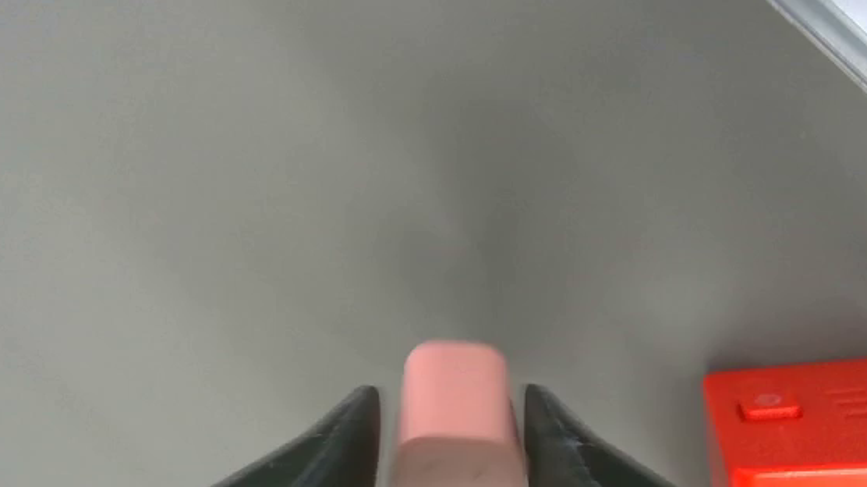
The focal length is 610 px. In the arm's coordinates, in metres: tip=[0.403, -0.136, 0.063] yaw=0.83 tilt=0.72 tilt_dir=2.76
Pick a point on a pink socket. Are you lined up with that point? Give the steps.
Pink socket: at (457, 483)
Going straight down, the gripper lands at: (450, 400)
Gap right in the image ≈ 0.011 m
Gap up in the image ≈ -0.006 m
Image right, in the arm's axes = (cos(yaw), sin(yaw)) = (cos(0.83), sin(0.83)) = (0.675, 0.738)
Image up, in the arm's axes = (-sin(yaw), cos(yaw)) = (-0.738, 0.675)
Move = gap right * image right + gap up * image up = 0.011 * (0.675, 0.738) + (-0.006) * (-0.738, 0.675) = (0.012, 0.004) m
Goal = tip + move = (0.403, -0.136) + (0.012, 0.004) = (0.415, -0.132) m
Distance to move = sqrt(0.012^2 + 0.004^2) = 0.013 m
Lined up (within 0.02 m)? 0.013 < 0.02, so yes
